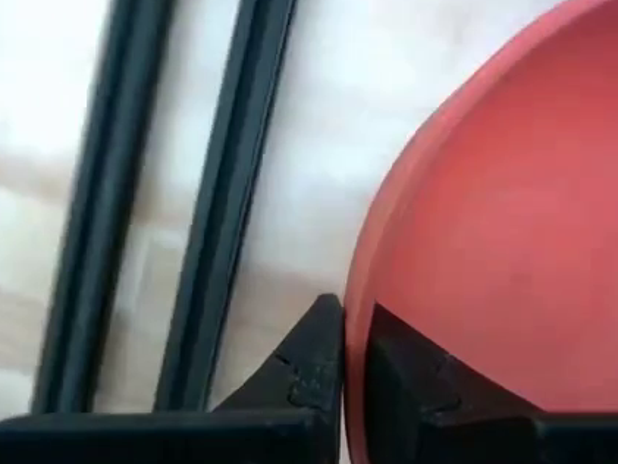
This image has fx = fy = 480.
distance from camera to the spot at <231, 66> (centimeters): 20.0
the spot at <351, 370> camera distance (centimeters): 8.8
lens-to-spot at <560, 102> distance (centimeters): 11.6
